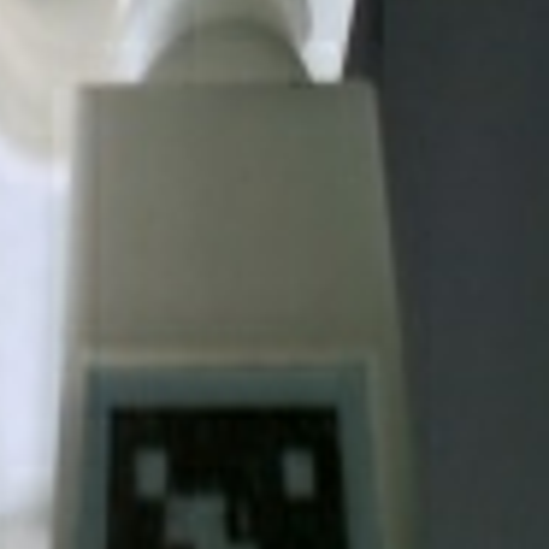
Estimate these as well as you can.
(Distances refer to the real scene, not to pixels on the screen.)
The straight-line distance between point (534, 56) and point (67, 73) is 0.099 meters.
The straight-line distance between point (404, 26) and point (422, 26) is 0.004 meters.
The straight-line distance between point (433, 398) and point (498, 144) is 0.045 meters.
